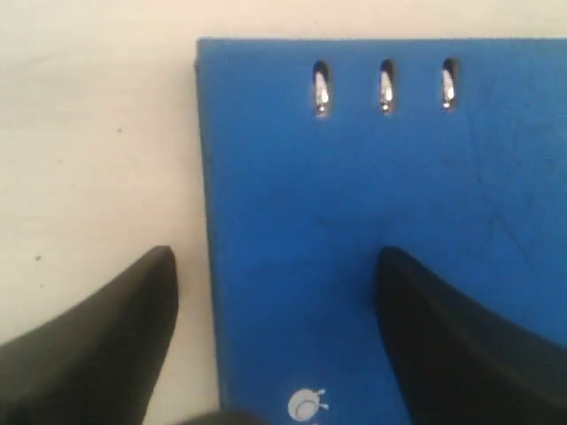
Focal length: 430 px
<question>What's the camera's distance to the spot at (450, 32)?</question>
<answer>Approx. 0.17 m.</answer>
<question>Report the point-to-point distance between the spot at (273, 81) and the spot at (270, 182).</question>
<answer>Approx. 0.03 m.</answer>
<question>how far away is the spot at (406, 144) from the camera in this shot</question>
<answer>Approx. 0.13 m.</answer>
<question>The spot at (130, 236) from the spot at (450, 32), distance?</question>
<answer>Approx. 0.14 m.</answer>
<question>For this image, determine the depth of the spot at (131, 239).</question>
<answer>Approx. 0.13 m.</answer>
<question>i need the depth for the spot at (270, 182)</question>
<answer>Approx. 0.12 m.</answer>
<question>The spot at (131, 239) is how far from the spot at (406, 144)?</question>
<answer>Approx. 0.09 m.</answer>
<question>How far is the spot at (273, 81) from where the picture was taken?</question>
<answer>Approx. 0.12 m.</answer>
